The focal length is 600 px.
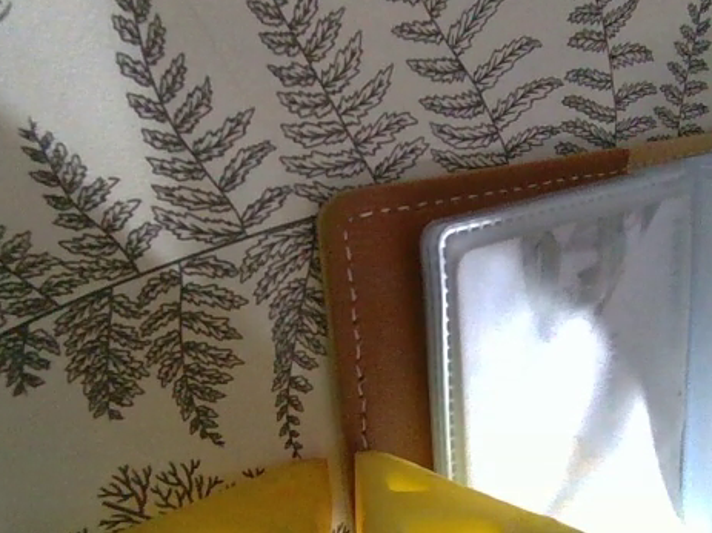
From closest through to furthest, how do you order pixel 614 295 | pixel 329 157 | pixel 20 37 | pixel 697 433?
1. pixel 20 37
2. pixel 329 157
3. pixel 614 295
4. pixel 697 433

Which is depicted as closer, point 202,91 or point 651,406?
point 202,91

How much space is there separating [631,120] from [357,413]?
0.074m

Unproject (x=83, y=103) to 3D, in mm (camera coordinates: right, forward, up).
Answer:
(-32, 68, 19)

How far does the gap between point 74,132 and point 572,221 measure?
2.91 inches

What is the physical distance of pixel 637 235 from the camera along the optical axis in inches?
4.12

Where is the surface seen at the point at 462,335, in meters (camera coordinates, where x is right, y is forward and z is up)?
(0.016, 0.091, -0.010)

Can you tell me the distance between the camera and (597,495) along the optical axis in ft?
0.383

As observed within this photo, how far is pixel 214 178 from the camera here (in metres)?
0.077

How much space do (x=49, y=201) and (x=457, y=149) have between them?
59mm

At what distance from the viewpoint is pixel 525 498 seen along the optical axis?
4.24 inches

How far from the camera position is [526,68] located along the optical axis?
0.098 metres

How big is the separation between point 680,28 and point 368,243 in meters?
0.077

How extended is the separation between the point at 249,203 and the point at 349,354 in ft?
0.088

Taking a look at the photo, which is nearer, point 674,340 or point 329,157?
point 329,157

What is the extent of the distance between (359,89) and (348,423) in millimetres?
49

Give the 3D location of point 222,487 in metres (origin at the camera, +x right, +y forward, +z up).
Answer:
(-0.019, 0.086, -0.032)

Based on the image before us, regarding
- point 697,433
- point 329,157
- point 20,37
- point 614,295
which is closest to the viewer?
point 20,37

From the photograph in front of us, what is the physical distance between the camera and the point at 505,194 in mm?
97

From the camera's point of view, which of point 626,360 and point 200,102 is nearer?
point 200,102

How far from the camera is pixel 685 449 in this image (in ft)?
0.418

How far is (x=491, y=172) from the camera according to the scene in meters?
0.096

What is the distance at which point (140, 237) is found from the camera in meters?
0.074
